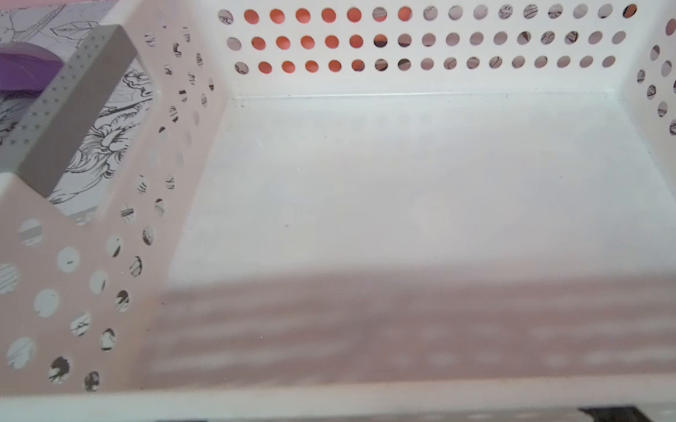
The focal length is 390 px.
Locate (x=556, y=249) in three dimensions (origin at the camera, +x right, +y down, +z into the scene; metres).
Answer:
(0.109, 0.018, 0.182)

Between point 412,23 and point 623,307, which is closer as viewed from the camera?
point 623,307

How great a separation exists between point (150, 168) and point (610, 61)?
0.27 metres

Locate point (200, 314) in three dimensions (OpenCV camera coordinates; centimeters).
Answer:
(-6.0, 4.3, 19.0)

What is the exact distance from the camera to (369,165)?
225mm

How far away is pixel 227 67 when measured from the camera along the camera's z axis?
0.26 m

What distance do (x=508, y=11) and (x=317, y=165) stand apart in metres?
0.14

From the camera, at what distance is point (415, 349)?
0.17m

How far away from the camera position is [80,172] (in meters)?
0.26

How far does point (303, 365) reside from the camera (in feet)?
0.56

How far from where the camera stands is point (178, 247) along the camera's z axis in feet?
0.69

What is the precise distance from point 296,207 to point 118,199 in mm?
78

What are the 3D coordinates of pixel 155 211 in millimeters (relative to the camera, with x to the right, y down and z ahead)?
(-82, 0, 196)

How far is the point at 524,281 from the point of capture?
0.577 feet

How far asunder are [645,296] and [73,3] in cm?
48.0

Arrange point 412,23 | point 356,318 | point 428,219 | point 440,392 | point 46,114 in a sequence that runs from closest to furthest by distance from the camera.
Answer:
point 440,392, point 46,114, point 356,318, point 428,219, point 412,23

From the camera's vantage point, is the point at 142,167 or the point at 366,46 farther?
the point at 366,46

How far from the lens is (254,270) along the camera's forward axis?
0.20 meters

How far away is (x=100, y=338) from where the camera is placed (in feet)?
0.53

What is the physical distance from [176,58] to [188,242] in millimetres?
89

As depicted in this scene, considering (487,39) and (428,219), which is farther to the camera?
(487,39)

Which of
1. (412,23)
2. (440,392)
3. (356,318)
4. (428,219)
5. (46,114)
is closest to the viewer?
(440,392)

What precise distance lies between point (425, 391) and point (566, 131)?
0.20 meters
